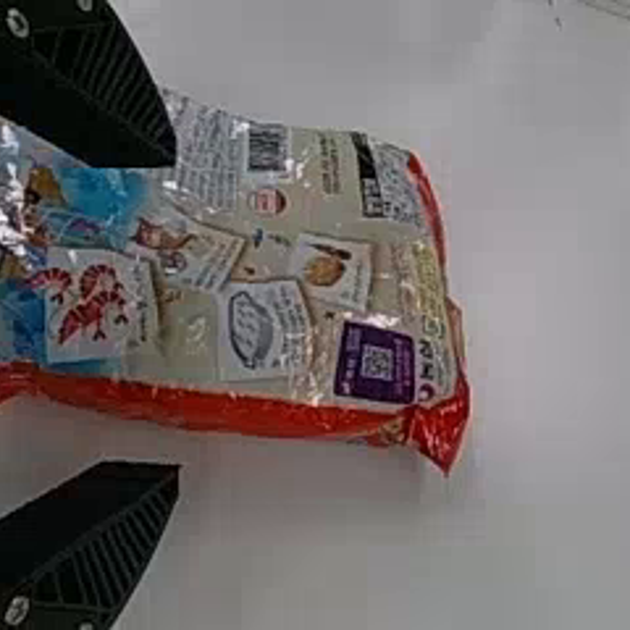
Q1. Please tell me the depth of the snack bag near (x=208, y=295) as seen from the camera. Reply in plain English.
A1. The snack bag near (x=208, y=295) is at a depth of 18.7 cm.

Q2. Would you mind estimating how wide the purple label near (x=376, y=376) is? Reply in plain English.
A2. A gripper closing on the purple label near (x=376, y=376) needs an opening of about 2.8 cm.

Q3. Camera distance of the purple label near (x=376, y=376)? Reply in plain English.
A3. Relative to the camera, the purple label near (x=376, y=376) sits at a depth of 20.0 cm.

